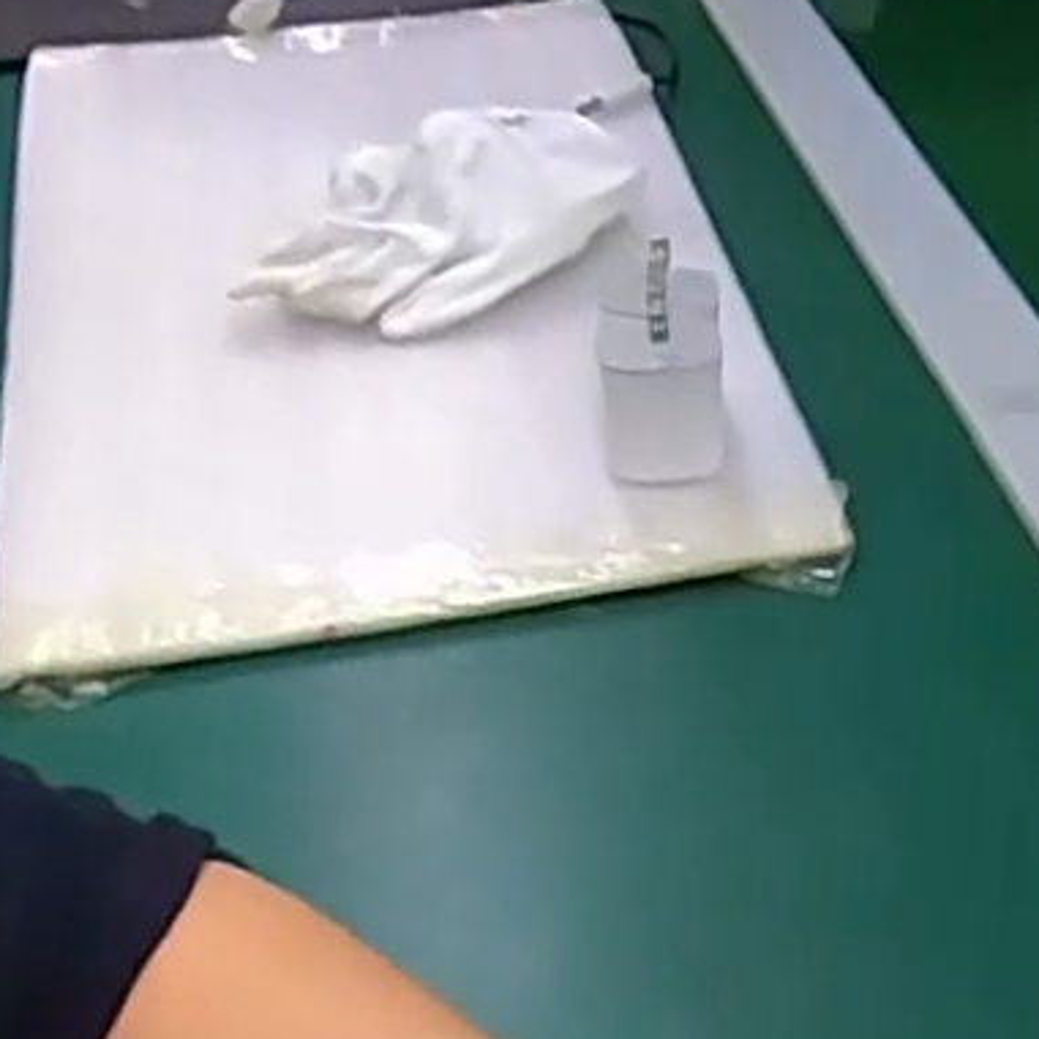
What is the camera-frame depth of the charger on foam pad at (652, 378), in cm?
57.6
